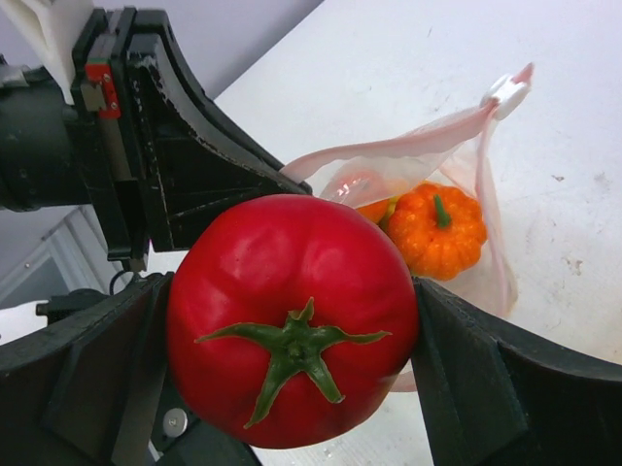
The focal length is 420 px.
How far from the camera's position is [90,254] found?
1.933ft

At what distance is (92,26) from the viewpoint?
151mm

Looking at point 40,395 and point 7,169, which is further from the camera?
point 7,169

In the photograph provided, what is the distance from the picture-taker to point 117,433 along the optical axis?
9.9 centimetres

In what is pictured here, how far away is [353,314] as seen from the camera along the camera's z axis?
10.9 cm

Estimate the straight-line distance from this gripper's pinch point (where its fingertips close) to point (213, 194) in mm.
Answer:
70

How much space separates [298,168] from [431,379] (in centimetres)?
12.7

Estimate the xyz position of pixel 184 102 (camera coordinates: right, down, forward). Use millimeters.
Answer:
(-51, -52, 167)

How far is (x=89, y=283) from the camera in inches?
22.37

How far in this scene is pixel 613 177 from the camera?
1.393 feet

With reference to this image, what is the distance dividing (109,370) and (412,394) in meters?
0.35

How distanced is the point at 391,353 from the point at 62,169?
144 millimetres

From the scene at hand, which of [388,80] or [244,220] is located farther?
[388,80]

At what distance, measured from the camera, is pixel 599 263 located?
39.6cm

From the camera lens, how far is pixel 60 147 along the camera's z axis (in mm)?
161

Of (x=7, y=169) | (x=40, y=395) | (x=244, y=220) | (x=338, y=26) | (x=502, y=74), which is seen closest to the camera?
(x=40, y=395)

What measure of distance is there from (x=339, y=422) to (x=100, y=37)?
15.4cm

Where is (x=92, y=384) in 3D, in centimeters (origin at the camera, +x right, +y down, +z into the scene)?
(-4.6, 3.2, 8.7)

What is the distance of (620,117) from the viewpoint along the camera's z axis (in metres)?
0.45

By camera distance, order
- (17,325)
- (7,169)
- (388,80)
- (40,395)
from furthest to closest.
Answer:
(388,80) → (17,325) → (7,169) → (40,395)

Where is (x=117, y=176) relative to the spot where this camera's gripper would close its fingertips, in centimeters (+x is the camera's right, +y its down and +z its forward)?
(-7.0, -4.1, 1.6)

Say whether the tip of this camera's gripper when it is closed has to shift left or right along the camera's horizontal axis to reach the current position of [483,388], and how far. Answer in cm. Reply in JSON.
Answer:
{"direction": "right", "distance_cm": 4.3}

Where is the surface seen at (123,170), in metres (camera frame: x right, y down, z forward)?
(-0.074, -0.025, 0.165)

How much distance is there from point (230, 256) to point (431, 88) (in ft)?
1.62

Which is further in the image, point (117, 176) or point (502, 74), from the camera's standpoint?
point (502, 74)

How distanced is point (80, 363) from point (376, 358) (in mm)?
70

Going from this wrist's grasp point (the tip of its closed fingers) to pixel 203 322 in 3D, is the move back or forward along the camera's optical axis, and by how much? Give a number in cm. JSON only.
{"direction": "back", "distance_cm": 4.1}
